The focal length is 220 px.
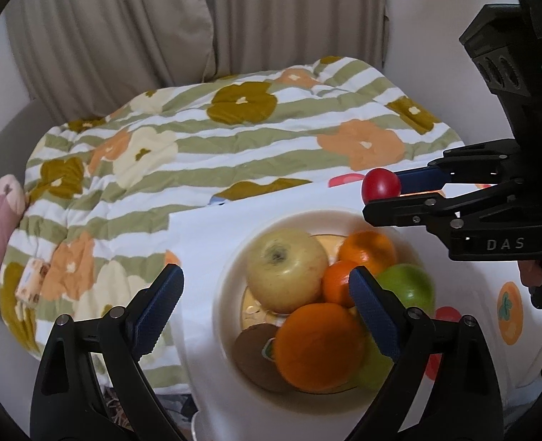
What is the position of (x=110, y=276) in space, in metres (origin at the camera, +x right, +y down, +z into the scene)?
(-0.377, 0.139, 0.409)

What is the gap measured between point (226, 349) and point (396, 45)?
1486 millimetres

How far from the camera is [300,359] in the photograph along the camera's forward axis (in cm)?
10.6

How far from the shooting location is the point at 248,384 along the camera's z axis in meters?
0.131

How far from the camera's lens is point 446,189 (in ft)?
0.863

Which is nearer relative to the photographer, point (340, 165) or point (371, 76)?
point (340, 165)

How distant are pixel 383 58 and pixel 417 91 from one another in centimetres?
33.2

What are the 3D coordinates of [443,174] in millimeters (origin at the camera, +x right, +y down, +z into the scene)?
(128, -31, 124)

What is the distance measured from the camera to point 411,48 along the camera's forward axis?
28.53 inches

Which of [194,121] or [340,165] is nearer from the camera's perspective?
[340,165]

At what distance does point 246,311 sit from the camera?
188 millimetres

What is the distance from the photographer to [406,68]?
84.2cm

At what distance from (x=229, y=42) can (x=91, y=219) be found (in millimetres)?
973

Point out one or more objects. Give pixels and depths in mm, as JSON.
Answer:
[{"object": "white bowl", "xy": [226, 295], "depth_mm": 178}, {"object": "quilt", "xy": [204, 138], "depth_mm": 622}]

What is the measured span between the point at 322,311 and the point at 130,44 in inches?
47.30

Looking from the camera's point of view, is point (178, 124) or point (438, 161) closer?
point (438, 161)

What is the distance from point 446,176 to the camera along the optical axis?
0.123 m

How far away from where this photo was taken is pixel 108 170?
0.586m
